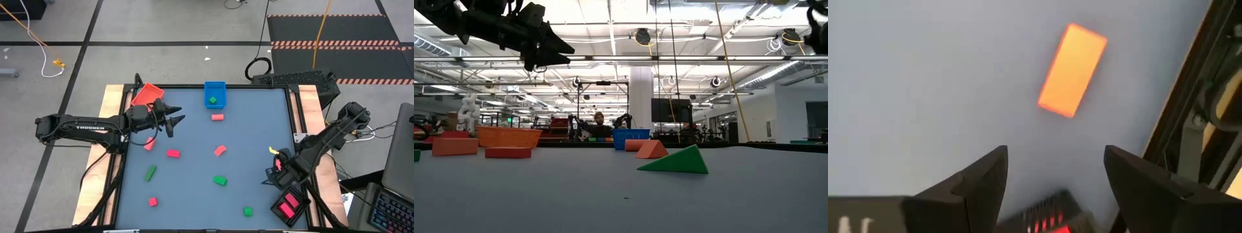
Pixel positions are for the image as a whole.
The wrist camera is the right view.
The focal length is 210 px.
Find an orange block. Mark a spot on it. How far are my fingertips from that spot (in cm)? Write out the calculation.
Where the fingertips would meet: at (1056, 152), depth ≈ 10.9 cm
Orange block: at (1072, 69), depth ≈ 15.2 cm
Ahead = object depth - fingertip depth = 15.2 - 10.9 = 4.3 cm
Right of the fingertips ≈ 1.6 cm
Down from the fingertips ≈ -5.3 cm
Distance = sqrt(ahead^2 + right^2 + down^2) = sqrt(4.3^2 + 1.6^2 + (-5.3)^2) = 7.0 cm
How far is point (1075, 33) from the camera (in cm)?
14.2
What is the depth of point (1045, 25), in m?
0.15
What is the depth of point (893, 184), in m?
0.20
